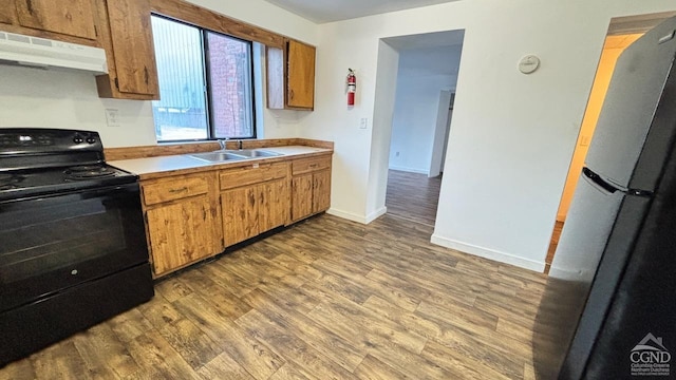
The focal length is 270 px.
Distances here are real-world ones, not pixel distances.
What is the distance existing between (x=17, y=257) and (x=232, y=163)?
1313 mm

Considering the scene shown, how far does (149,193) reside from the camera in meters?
1.80

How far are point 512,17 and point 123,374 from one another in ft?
11.5

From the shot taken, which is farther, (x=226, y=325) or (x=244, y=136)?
(x=244, y=136)

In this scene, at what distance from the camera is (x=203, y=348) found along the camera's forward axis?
151 centimetres

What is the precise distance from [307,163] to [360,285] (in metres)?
1.54

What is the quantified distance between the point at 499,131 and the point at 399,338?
6.35 ft

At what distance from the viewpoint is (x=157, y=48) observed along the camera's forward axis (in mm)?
2326

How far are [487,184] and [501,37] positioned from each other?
1.26 m

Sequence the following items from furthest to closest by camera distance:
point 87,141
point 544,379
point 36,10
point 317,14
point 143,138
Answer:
1. point 317,14
2. point 143,138
3. point 87,141
4. point 36,10
5. point 544,379

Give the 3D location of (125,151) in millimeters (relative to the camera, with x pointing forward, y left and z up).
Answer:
(2139, 1687, 306)

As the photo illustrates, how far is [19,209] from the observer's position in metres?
1.29

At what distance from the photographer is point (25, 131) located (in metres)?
1.62

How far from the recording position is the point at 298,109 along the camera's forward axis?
11.3 ft

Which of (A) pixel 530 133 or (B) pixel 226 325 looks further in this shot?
(A) pixel 530 133

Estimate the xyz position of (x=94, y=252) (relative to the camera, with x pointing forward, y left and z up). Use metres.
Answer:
(1.56, 1.41, -0.36)

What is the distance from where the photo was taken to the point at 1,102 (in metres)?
1.64

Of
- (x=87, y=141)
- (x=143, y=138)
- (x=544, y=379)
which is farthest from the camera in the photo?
(x=143, y=138)

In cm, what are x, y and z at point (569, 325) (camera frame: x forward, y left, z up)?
(106, -91, -53)

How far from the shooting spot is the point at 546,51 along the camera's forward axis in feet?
6.98

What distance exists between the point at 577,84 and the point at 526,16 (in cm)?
67

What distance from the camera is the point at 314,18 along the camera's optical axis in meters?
3.10

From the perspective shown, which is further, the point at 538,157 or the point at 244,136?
the point at 244,136
